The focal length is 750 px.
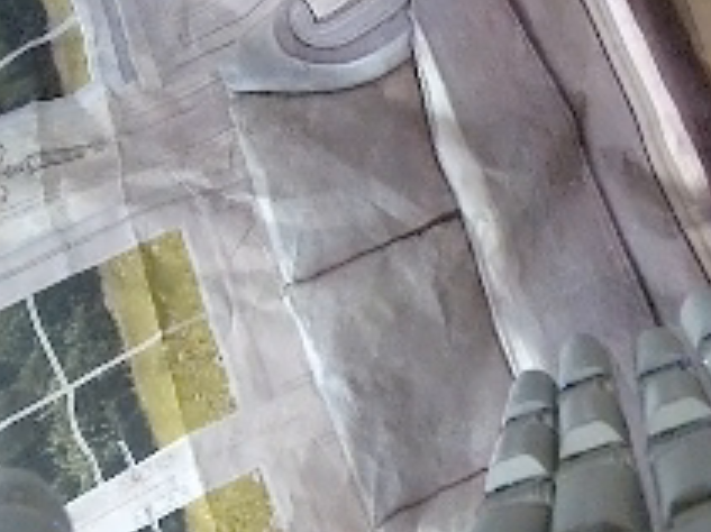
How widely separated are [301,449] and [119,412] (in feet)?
0.479

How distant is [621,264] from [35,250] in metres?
0.470

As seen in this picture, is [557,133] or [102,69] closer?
[557,133]

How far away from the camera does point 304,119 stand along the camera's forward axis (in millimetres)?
691

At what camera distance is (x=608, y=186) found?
23.73 inches

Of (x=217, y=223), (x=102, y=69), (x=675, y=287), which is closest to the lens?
(x=675, y=287)

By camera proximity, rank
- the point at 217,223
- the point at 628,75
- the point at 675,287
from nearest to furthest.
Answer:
the point at 675,287
the point at 628,75
the point at 217,223

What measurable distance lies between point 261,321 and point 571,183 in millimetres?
271

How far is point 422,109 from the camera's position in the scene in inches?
26.53

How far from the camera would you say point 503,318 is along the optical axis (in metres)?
0.593

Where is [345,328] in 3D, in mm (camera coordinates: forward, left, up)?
(591, 3, -46)

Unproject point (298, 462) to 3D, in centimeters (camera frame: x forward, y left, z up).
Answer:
(57.0, 3.9, -13.7)

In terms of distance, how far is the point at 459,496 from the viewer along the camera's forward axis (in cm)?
58.2

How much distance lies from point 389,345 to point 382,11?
0.272 m

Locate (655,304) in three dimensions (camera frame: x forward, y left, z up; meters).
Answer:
(0.554, -0.235, -0.027)

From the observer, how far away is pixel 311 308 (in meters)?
0.600

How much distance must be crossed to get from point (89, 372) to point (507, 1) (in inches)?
16.95

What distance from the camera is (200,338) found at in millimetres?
612

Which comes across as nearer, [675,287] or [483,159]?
[675,287]

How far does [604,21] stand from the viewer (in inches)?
23.57

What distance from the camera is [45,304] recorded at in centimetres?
65.5

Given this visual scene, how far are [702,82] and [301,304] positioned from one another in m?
0.352

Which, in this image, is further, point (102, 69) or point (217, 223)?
point (102, 69)
